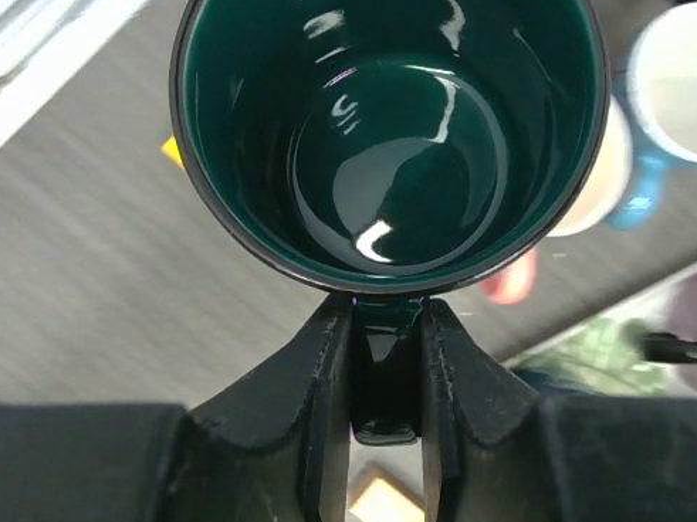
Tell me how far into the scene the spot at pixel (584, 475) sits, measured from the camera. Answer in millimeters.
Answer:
~32 millimeters
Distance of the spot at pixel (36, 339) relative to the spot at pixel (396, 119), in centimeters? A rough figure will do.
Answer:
~29 centimeters
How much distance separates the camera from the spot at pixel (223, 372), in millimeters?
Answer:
~372 millimeters
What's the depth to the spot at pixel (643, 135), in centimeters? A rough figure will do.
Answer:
~29 centimeters
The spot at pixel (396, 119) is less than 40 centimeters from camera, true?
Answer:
yep
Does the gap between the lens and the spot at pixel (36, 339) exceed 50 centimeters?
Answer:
nope
